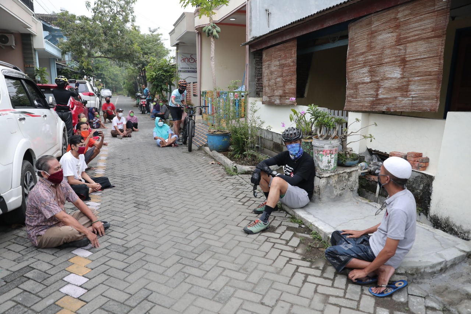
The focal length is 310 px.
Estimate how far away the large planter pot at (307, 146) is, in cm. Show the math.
Edge pixels: (311, 135), (311, 156)
True span ≈ 33.5 cm
Span in pixels = 156 - 135 = 21 px
Depth = focal length × true span / span in pixels = 310 × 33.5 / 21 = 494.5 cm
